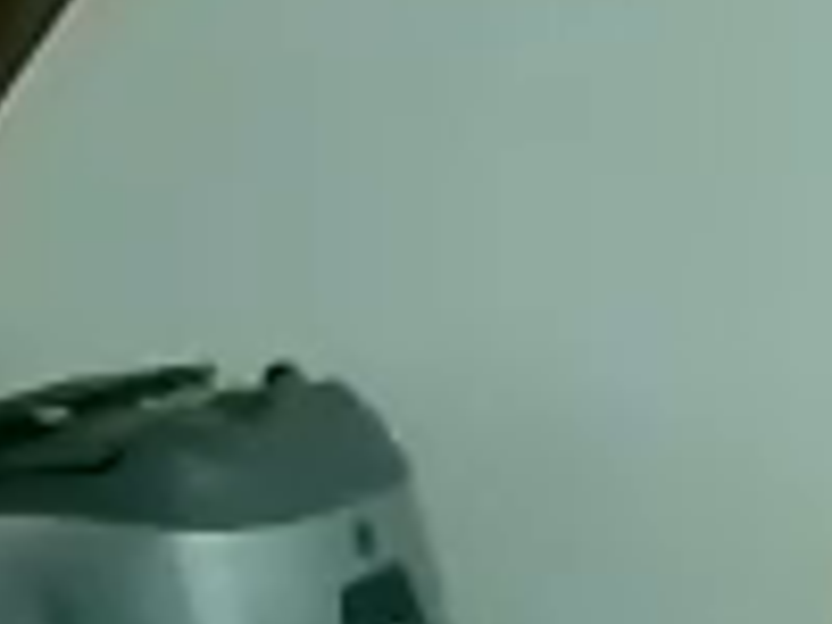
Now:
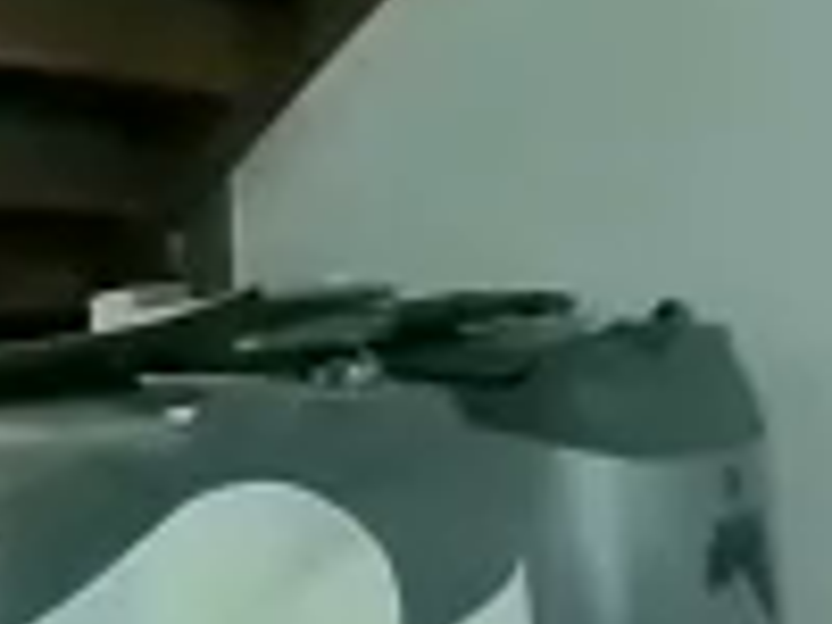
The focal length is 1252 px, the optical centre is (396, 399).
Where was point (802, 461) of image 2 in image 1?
[452, 504]
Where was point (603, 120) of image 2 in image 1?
[231, 186]
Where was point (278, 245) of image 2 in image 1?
out of view
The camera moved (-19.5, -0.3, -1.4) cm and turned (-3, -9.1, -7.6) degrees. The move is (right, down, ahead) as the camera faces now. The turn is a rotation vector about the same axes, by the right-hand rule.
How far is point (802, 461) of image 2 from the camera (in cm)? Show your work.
Same point in image 1: (452, 504)
Lens distortion: too large to triangulate
Depth ≈ 161.4 cm
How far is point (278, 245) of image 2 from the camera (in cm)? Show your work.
Same point in image 1: out of view, so can't triangulate
Depth ≈ 200.0 cm
